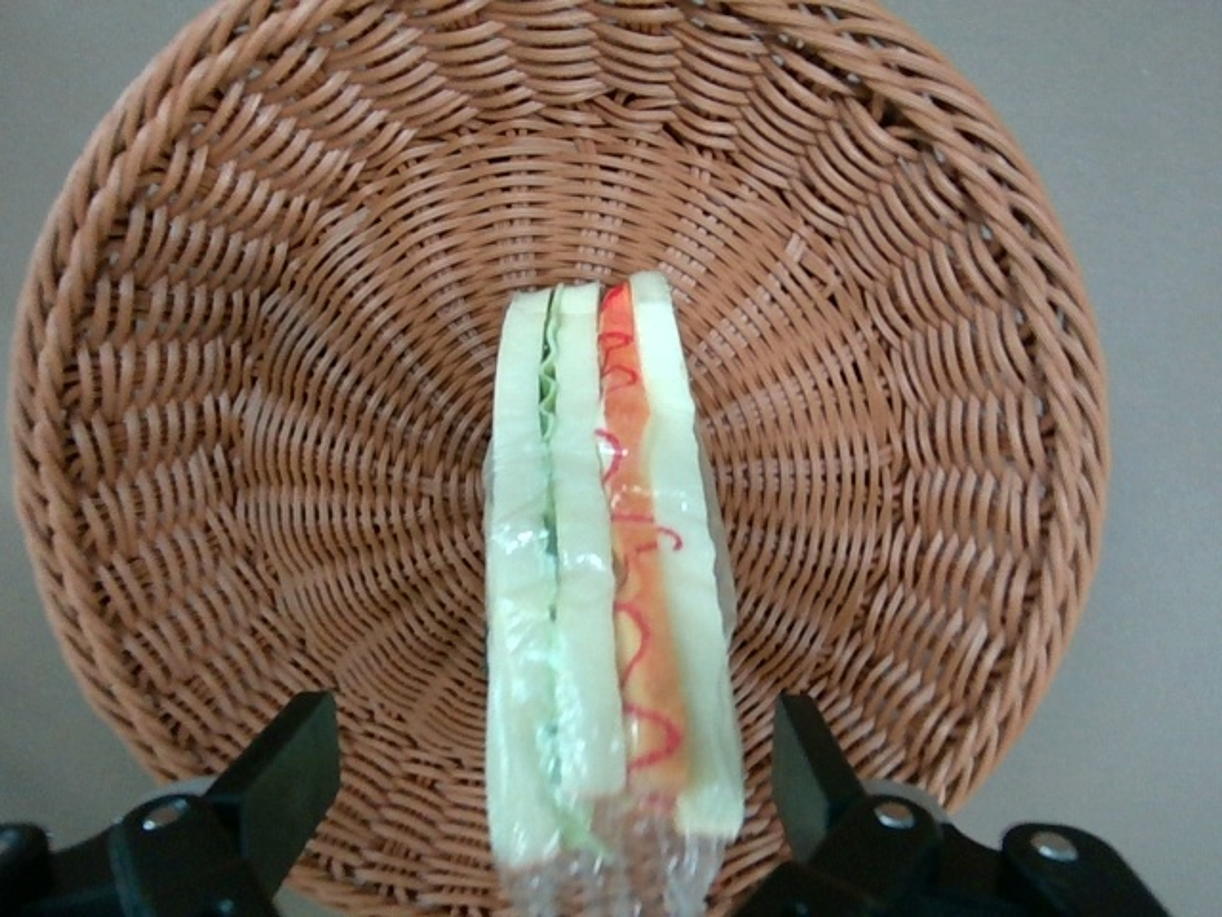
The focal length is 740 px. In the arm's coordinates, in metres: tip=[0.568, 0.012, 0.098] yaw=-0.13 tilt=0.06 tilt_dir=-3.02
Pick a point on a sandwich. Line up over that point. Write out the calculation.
Sandwich: at (602, 612)
Going straight down, the gripper lands at: (561, 705)
Error right in the picture ≈ 0.009 m
Error up in the picture ≈ 0.023 m
Picture right, in the arm's axes = (cos(yaw), sin(yaw)) = (cos(-0.13), sin(-0.13)) = (0.992, -0.130)
Picture up, in the arm's axes = (-sin(yaw), cos(yaw)) = (0.130, 0.992)
Move = error right × picture right + error up × picture up = 0.009 × (0.992, -0.130) + 0.023 × (0.130, 0.992) = (0.012, 0.022) m
New position = tip + move = (0.568, 0.012) + (0.012, 0.022) = (0.580, 0.034) m
Distance to move = √(0.012² + 0.022²) = 0.025 m
Lined up before moving (within 0.02 m)? 0.025 ≥ 0.02, so no
